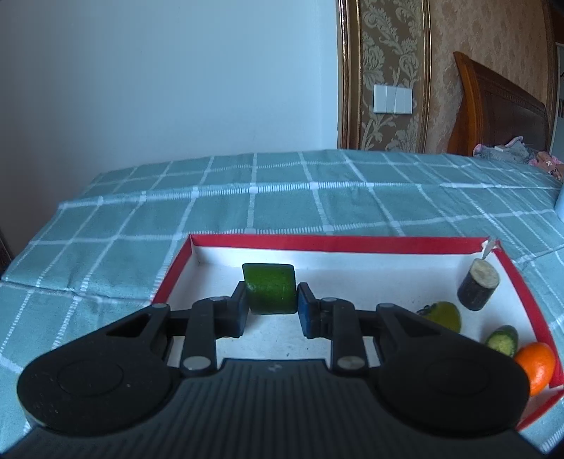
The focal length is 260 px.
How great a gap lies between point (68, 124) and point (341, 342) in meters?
0.825

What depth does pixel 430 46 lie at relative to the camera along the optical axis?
0.653m

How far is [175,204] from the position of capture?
370 mm

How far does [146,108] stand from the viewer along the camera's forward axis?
0.603 metres

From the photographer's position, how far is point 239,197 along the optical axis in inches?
14.82

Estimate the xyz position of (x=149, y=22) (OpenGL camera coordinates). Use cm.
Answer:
(-32.8, 52.6, -47.8)

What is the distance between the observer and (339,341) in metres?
0.071

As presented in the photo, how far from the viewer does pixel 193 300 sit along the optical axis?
0.699 ft

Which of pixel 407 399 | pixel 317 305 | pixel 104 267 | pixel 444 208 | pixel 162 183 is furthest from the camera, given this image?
pixel 162 183

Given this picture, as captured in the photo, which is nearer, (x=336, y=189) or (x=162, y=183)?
(x=336, y=189)

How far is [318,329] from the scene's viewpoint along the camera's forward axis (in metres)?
0.102

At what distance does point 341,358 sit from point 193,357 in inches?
1.57

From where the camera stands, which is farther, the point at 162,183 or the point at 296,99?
the point at 296,99

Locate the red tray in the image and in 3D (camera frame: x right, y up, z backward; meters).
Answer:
(335, 244), at (0.055, -0.019, -0.231)

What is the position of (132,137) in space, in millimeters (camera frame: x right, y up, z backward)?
(-396, 240, -630)

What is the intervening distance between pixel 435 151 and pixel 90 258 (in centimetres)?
121.9

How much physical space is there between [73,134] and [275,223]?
2.205 ft

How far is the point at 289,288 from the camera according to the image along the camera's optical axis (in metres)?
0.134

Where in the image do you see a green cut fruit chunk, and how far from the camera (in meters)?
(270,288), 0.134 meters
